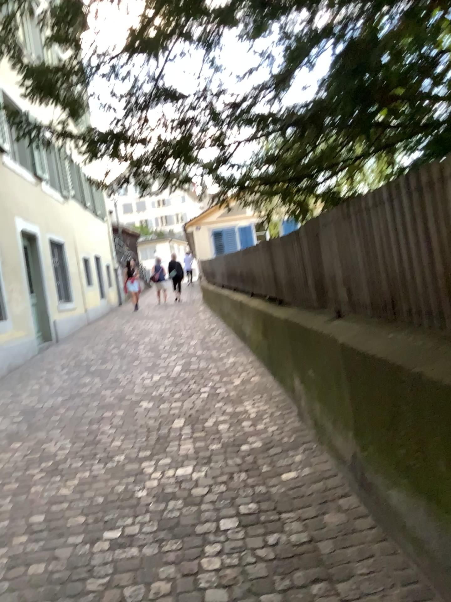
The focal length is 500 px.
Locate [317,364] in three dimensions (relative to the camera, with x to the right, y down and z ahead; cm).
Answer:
(57, 43, 305)

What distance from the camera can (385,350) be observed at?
80.8 inches

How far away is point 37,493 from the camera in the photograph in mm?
3064

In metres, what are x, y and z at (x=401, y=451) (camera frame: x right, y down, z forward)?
(0.67, 0.59, 1.89)

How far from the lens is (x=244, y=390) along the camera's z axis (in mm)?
4500

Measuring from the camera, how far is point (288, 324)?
3.74 meters

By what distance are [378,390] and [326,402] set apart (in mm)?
845

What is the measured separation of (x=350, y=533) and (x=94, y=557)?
1.19 m

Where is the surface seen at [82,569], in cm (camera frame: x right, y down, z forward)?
(-63, 121, 220)

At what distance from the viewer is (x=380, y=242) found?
2.19m

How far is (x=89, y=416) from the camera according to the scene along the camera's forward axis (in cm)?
423

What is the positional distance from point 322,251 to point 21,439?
9.00 feet

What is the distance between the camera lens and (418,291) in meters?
1.95

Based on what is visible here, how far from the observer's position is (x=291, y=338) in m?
3.71

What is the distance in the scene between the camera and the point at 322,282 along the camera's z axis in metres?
3.14

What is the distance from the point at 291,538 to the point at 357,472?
0.46 m
